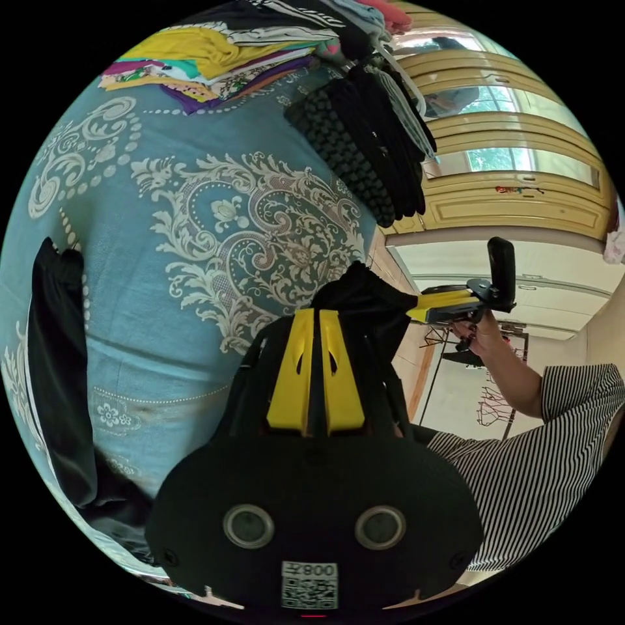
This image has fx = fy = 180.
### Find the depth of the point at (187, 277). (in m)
0.261 m

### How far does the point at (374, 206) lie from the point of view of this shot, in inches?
21.4 in

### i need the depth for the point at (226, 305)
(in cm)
31.3 cm

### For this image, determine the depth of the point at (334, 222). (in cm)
47.2 cm

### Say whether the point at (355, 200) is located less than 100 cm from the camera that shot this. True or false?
True

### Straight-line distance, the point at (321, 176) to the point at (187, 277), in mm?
440 mm

